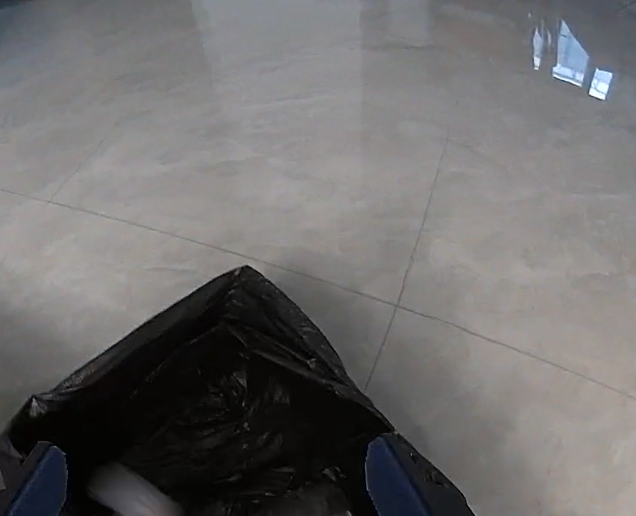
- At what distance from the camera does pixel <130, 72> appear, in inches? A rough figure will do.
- 46 in.
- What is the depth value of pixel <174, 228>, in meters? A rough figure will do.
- 0.79 m.
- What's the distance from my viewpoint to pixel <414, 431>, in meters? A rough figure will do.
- 0.57 m.
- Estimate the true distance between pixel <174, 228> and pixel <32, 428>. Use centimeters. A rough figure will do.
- 48 cm.
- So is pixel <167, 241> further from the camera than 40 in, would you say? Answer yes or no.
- No.
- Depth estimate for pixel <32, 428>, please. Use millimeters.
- 360 mm.
